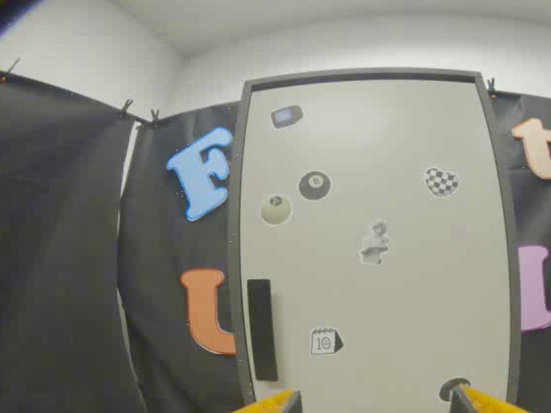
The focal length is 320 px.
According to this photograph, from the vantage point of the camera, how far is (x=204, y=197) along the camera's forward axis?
4.077 feet

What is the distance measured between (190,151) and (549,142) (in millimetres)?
1520

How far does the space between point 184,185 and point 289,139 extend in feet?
2.644

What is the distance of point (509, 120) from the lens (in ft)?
3.435

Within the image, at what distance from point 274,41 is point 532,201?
192.6cm

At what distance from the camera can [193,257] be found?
1.189m

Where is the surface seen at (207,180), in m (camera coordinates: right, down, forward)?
(-0.279, -0.127, 1.260)

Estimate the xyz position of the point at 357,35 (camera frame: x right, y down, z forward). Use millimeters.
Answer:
(398, -1287, 1698)

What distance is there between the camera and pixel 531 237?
88.3 centimetres

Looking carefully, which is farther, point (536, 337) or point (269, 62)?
point (269, 62)

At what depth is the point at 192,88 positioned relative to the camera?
202.0 cm

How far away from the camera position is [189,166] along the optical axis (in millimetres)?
1314

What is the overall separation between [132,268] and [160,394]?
0.610 m

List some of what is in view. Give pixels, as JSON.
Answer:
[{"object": "long black handle", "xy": [261, 329]}, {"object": "black cloth wall", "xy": [22, 304]}, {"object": "tall pale grey shoe cabinet", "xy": [376, 294]}]

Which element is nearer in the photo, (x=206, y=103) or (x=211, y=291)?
(x=211, y=291)

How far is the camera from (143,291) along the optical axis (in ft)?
3.909

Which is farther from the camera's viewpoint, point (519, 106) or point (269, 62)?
point (269, 62)

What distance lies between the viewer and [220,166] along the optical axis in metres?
1.253
